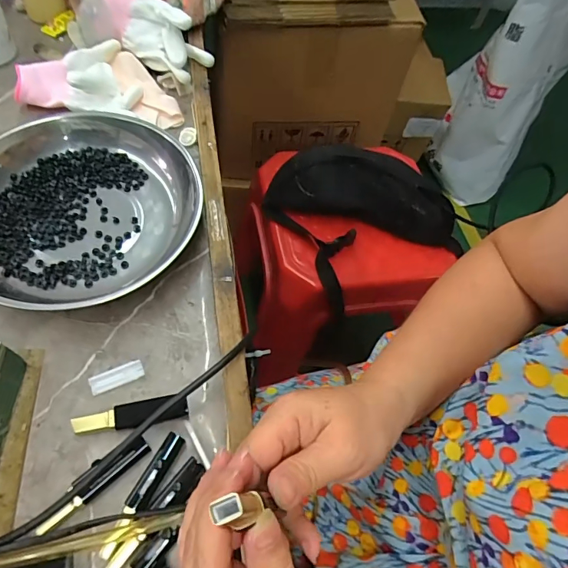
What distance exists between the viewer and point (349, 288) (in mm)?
626

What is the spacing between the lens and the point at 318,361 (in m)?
0.91

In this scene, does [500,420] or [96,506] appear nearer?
[500,420]

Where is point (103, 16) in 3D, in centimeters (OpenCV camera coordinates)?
(-21.7, -32.2, 49.3)

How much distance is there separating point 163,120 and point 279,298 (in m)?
0.30

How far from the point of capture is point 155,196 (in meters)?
0.43

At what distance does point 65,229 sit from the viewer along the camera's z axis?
0.40 m

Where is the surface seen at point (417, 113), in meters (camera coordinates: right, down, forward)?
(0.343, -0.442, 1.127)

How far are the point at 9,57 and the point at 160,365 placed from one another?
0.47 metres

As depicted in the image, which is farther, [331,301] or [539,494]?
[331,301]

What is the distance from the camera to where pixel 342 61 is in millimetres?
692

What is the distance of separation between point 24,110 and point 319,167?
0.38 m

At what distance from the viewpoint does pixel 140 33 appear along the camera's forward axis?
0.50 metres

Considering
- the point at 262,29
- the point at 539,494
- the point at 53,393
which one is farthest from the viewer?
the point at 262,29

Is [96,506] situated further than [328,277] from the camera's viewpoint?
No

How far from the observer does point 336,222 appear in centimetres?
66.6

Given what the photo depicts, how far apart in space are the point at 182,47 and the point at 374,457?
1.521ft

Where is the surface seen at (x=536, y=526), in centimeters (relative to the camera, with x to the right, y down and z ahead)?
(10.9, 10.5, 19.8)

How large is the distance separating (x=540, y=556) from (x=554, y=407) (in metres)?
0.07

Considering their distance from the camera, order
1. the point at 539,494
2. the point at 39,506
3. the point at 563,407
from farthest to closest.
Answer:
the point at 39,506, the point at 563,407, the point at 539,494

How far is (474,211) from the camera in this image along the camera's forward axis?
1345 millimetres

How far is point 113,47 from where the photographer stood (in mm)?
499

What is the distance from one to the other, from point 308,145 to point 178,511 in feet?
2.28
